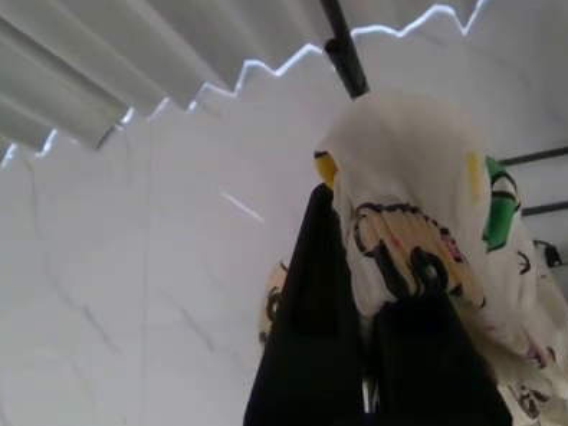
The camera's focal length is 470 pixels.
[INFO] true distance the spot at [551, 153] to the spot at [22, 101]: 1.49 metres
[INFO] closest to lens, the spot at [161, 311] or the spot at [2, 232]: the spot at [161, 311]
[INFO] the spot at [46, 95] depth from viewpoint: 1.44 metres
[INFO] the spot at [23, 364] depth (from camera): 1.48 metres
